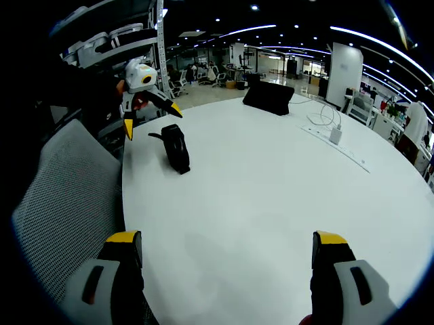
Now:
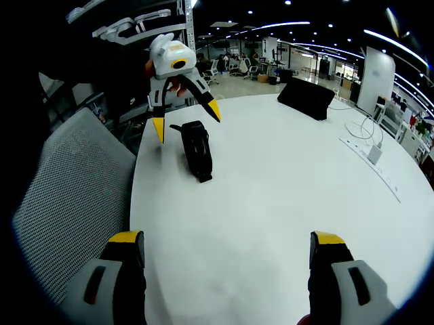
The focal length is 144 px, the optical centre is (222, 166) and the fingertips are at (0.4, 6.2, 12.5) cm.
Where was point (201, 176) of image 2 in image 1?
[181, 170]
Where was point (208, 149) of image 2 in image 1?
[185, 146]
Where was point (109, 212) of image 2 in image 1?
[102, 213]
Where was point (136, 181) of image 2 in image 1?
[125, 184]
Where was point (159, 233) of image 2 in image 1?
[148, 232]
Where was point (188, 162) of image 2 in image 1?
[169, 159]
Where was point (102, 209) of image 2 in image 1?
[96, 210]
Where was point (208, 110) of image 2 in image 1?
[173, 112]
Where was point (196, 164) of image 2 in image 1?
[176, 160]
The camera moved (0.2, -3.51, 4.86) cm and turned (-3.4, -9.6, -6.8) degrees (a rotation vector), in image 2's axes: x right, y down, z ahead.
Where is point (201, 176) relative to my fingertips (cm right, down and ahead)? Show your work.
Same point in image 1: (181, 170)
Lens distortion: small
With the camera's turn undone = (181, 170) rotated by (3.4, 9.6, 6.8) degrees = (206, 158)
Disparity in y = 158 - 176 = -18 px
Pixels from centre = 158 - 166 = -8 px
Depth = (focal length · move down - pixels from centre · move ahead) / disparity = (144 · (-3.51) - (-8) · 4.86) / (-18) = (-505.44 - (-38.88)) / (-18) = -466.56 / (-18) = 25.9 cm
Right of the camera = (x - centre x) · depth / focal length = (201 - 222) · 25.9 / 144 = -3.8 cm
Down from the camera = (y - centre y) · depth / focal length = (176 - 166) · 25.9 / 144 = 1.8 cm
From the fingertips = (right, down, depth) - fingertips = (-3.8, 1.8, 25.9) - (0.4, 6.2, 12.5) = (-4.2, -4.4, 13.4) cm
Would the fingertips close on that exact spot? no
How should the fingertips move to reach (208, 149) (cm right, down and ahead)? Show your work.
Same point in image 1: (185, 146)
Lens distortion: too large to triangulate
Depth by eye ≈ 25.1 cm
Right of the camera = (x - centre x) · depth / focal length = (208 - 222) · 25.1 / 144 = -2.4 cm
Down from the camera = (y - centre y) · depth / focal length = (149 - 166) · 25.1 / 144 = -3.0 cm
From the fingertips = (right, down, depth) - fingertips = (-2.4, -3.0, 25.1) - (0.4, 6.2, 12.5) = (-2.8, -9.2, 12.6) cm
Would the fingertips close on that exact spot? no
